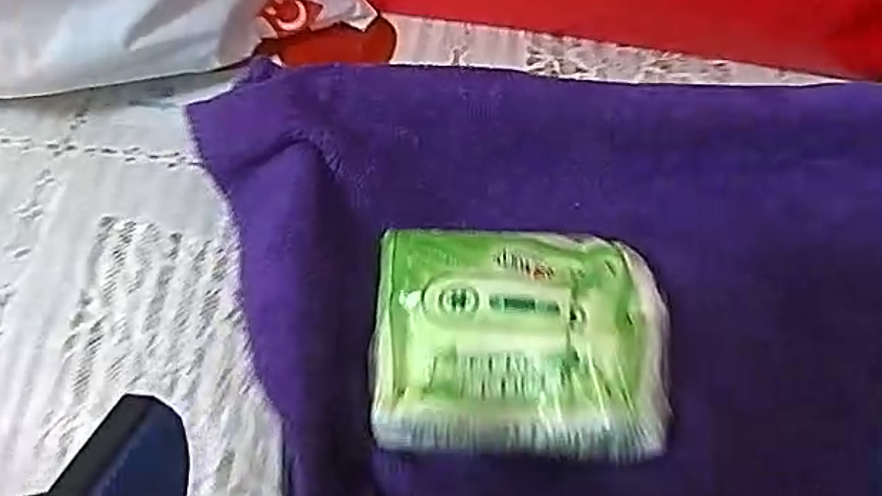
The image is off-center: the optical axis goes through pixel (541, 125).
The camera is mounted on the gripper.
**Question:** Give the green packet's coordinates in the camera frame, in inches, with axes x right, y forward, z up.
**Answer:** (-0.3, 8.3, -1.7)

